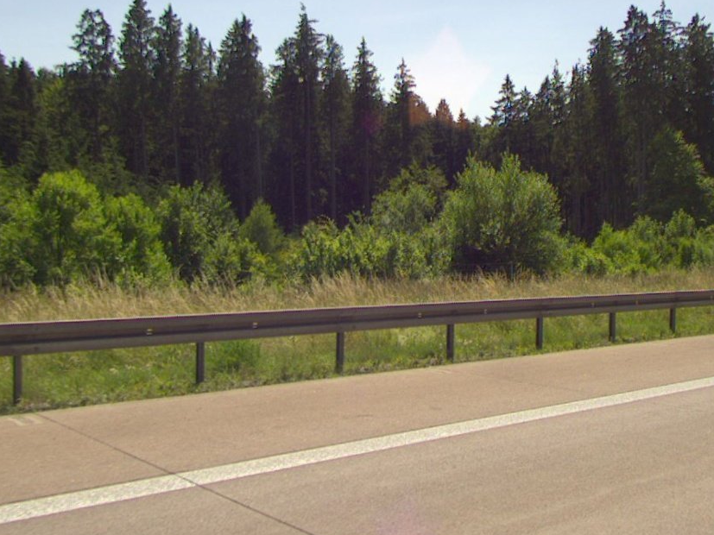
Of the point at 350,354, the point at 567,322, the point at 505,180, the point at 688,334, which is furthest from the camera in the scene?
the point at 505,180

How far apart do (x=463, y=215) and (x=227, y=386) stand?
30.3 meters

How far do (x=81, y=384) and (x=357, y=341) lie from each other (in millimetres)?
4971

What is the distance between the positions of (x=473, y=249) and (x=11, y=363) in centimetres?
2932

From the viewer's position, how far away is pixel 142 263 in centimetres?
3159

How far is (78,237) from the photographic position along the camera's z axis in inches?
1164

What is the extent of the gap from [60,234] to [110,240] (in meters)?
1.71

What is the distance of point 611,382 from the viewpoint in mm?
9702

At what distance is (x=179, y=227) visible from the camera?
37.4 meters

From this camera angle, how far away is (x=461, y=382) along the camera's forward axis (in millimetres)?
9544

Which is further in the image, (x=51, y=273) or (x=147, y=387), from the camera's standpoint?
(x=51, y=273)

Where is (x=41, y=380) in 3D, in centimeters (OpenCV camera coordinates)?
(-331, 115, 904)

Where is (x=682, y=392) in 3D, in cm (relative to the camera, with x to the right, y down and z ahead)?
(341, 126, 902)

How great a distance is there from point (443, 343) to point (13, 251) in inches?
835

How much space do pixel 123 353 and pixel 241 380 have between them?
5.88 ft

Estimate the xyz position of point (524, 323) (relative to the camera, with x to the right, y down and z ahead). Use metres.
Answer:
(3.11, 0.99, 15.89)

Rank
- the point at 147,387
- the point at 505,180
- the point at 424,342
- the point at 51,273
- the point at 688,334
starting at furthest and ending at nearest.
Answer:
the point at 505,180 → the point at 51,273 → the point at 688,334 → the point at 424,342 → the point at 147,387

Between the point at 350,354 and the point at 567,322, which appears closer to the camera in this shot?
the point at 350,354

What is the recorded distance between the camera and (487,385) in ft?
30.7

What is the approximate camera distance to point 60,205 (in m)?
29.5

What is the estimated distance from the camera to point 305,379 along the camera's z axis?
389 inches

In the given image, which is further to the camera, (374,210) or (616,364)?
(374,210)

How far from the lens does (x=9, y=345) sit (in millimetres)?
8120
